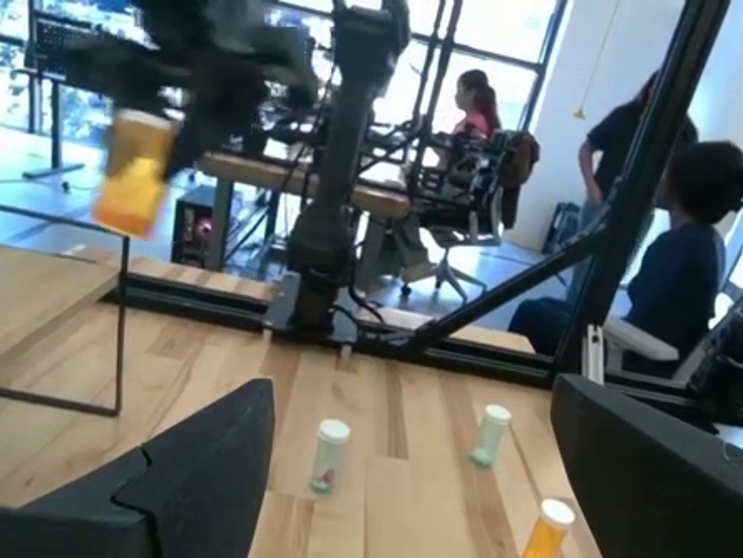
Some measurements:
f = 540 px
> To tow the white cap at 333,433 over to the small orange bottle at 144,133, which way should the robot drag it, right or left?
Left
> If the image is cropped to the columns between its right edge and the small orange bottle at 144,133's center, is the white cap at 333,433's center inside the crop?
Yes
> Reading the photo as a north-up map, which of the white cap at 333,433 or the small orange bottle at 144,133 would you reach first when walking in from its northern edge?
The small orange bottle
